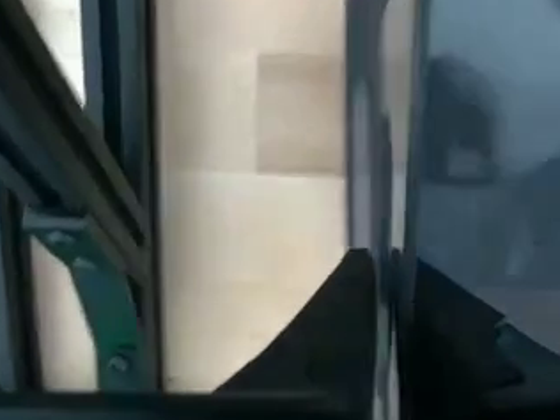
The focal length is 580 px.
Input: Tell me which of the spot at (119, 298) and the spot at (279, 316) sits nearer to the lens.
Output: The spot at (119, 298) and the spot at (279, 316) differ in depth, and the closer of them is the spot at (119, 298).
Input: From the camera, how far is the spot at (241, 39), in centimetres? No need to be exact.
Output: The depth of the spot at (241, 39) is 21 cm.
Input: Depth reading at the spot at (280, 186), in centimetres? No need to be exact.
Output: The distance from the camera to the spot at (280, 186) comes out to 22 cm.
Input: camera to the spot at (84, 374) distance pls
Report lengths in centimetres. No need to be exact.
Output: The depth of the spot at (84, 374) is 26 cm.
Input: Camera distance of the spot at (493, 282), in centimetres? No need to be exact.
Output: The picture puts the spot at (493, 282) at a depth of 22 cm.
Input: What is the distance between the spot at (279, 316) and the spot at (452, 38), measured point to point, in centimetres? No need to be exact.
Output: The distance separating the spot at (279, 316) and the spot at (452, 38) is roughly 13 cm.
Input: Depth reading at the spot at (452, 38), in centimetres? No need to be exact.
Output: From the viewpoint of this photo, the spot at (452, 38) is 20 cm away.
